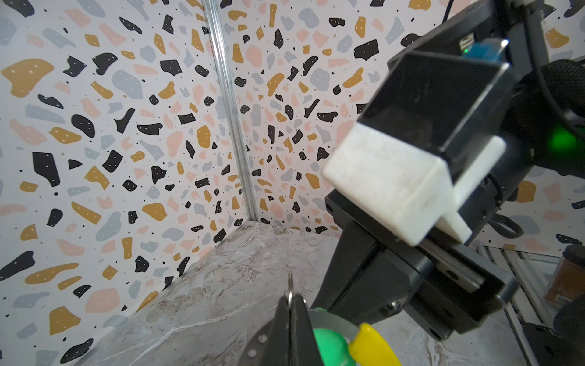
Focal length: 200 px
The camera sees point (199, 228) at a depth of 66.2 centimeters.
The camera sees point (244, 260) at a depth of 60.5 centimeters.
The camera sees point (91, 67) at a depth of 41.5 centimeters.
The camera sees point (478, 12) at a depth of 10.5 centimeters.
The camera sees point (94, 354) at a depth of 40.7 centimeters.
